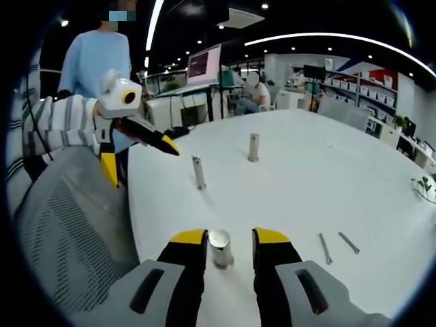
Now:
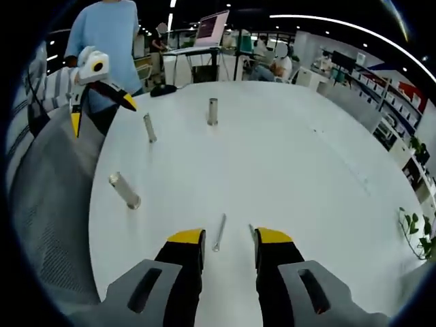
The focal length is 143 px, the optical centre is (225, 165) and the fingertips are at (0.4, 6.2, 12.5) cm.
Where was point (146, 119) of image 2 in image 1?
[196, 163]
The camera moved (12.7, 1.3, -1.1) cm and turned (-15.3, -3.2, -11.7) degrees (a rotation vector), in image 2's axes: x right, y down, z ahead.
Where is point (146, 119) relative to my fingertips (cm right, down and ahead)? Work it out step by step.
Match in image 1: (196, 163)
Lens distortion: too large to triangulate
Estimated depth ≈ 23.8 cm
Right of the camera ≈ -15.5 cm
Down from the camera ≈ -8.9 cm
From the fingertips = (right, down, depth) − fingertips = (-15.5, -8.9, 23.8) − (0.4, 6.2, 12.5) = (-15.9, -15.1, 11.3) cm
Between the fingers? no
